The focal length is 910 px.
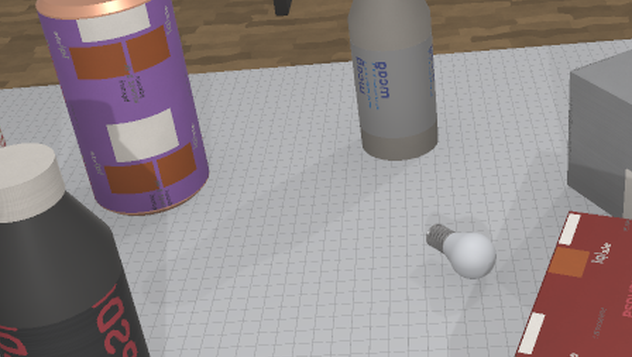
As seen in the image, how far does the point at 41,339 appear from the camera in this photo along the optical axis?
31.7cm

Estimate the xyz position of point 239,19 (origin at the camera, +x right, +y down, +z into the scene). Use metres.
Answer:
(-0.243, -0.505, 2.886)

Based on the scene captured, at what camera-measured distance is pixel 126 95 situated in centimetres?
45.9

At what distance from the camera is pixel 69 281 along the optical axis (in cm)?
31.1

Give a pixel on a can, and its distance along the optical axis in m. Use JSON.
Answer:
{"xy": [126, 86], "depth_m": 0.457}

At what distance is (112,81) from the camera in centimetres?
45.4

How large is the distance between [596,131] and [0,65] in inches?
103.33

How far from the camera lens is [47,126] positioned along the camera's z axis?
0.61 m

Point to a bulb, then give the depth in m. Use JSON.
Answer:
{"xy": [463, 250], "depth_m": 0.407}

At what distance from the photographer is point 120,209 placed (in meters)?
0.50

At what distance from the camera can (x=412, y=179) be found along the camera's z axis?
497 millimetres

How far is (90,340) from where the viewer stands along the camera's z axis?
1.063 feet

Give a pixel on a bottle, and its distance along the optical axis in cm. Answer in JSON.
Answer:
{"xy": [59, 312], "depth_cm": 31.3}

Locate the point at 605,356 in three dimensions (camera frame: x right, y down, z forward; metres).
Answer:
(0.086, 0.053, 0.265)
